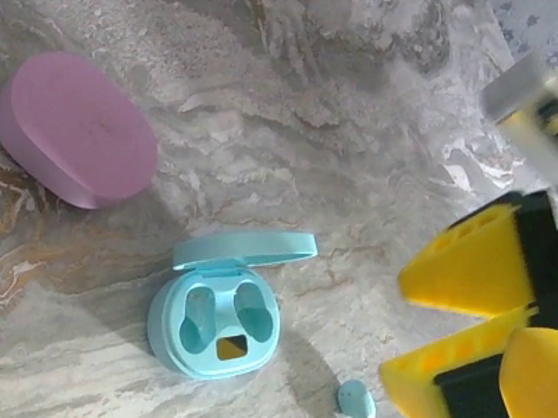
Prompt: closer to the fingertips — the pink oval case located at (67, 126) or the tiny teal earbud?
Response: The pink oval case

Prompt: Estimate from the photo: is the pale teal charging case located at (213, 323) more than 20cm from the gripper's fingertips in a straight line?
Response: No

